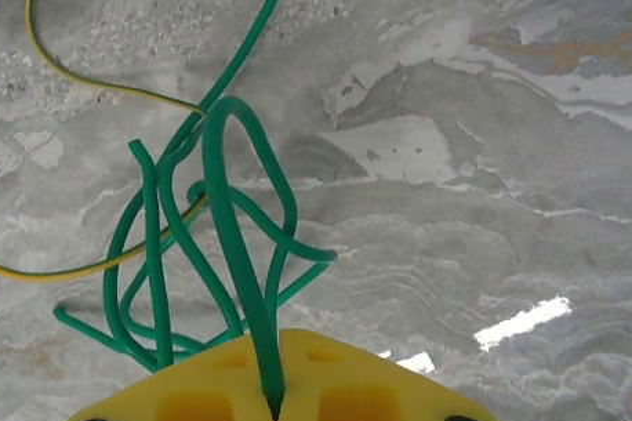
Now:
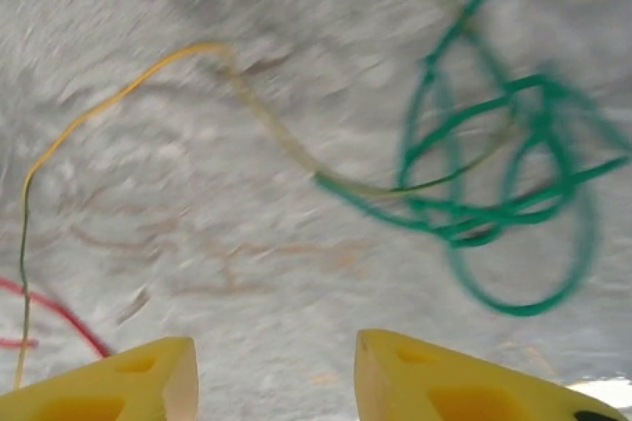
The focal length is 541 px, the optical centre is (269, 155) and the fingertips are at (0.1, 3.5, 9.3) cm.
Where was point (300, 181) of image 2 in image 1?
out of view
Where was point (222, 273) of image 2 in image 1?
out of view
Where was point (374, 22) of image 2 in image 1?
[34, 97]
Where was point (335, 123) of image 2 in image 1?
[9, 210]
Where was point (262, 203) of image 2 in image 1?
out of view
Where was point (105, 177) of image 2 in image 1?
out of view
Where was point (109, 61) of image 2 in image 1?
out of view
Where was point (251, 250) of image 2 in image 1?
out of view
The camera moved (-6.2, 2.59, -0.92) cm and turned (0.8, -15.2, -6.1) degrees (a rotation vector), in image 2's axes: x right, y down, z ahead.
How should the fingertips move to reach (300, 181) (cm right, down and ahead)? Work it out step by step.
Match in image 1: out of view, so can't triangulate
Depth ≈ 20.8 cm
Right of the camera = (x - centre x) · depth / focal length = (300 - 269) · 20.8 / 541 = 1.2 cm
Down from the camera = (y - centre y) · depth / focal length = (181 - 155) · 20.8 / 541 = 1.0 cm
Offset = (right, down, depth) - fingertips = (1.2, 1.0, 20.8) - (0.1, 3.5, 9.3) = (1.1, -2.5, 11.5) cm
Would closing now pinch that exact spot? no
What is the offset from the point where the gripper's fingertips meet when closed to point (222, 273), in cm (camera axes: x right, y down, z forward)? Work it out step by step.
Match in image 1: out of view, so can't triangulate
Depth ≈ 22.4 cm
Right of the camera = (x - centre x) · depth / focal length = (222 - 269) · 22.4 / 541 = -1.9 cm
Down from the camera = (y - centre y) · depth / focal length = (273 - 155) · 22.4 / 541 = 4.9 cm
Offset = (right, down, depth) - fingertips = (-1.9, 4.9, 22.4) - (0.1, 3.5, 9.3) = (-2.0, 1.4, 13.1) cm
Would closing now pinch that exact spot? no
